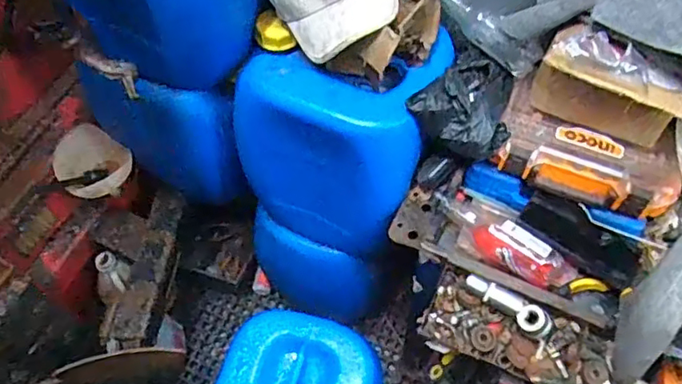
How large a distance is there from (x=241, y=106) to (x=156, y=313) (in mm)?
525

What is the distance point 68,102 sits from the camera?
1188mm

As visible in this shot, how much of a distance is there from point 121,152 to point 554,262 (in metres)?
0.87

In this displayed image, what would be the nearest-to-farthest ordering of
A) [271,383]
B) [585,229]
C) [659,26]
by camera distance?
[659,26] → [585,229] → [271,383]

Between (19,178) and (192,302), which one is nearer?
(19,178)

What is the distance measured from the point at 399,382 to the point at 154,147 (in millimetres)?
788

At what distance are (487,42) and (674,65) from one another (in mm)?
253

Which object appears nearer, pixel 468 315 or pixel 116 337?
pixel 468 315

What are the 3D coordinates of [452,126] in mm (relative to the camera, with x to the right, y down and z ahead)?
(152, -89, 791)

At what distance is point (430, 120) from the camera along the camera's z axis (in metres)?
0.79

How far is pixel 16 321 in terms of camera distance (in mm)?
1136

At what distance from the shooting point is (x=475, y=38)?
0.86 metres

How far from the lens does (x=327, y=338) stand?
1044 millimetres

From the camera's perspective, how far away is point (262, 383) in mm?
1028

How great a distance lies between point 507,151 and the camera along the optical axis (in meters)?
0.80

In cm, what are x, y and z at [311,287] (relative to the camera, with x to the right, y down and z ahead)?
(-6.5, 21.2, 128.6)

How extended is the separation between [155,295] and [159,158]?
285 mm

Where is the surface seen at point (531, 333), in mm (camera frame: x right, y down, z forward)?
(247, 184, 754)

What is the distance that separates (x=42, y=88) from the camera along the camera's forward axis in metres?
1.16

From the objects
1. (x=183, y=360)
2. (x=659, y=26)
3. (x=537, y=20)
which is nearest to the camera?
(x=659, y=26)

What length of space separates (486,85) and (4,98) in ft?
3.02

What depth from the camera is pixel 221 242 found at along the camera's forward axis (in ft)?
5.00
